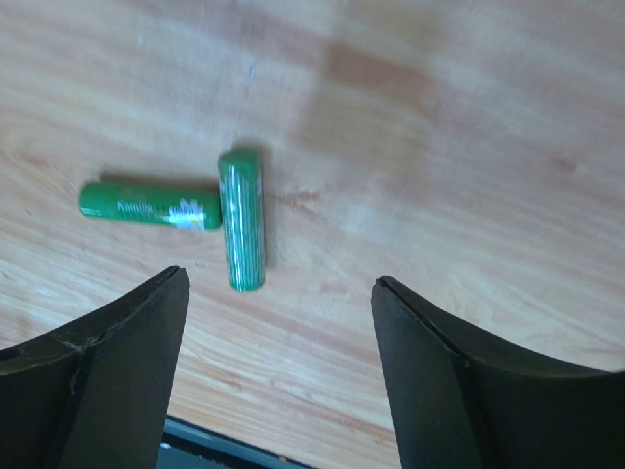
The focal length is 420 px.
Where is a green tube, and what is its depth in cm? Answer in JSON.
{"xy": [185, 209], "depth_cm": 19.1}
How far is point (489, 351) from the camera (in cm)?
7.8
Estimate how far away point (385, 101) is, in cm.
16.8
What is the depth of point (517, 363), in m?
0.070
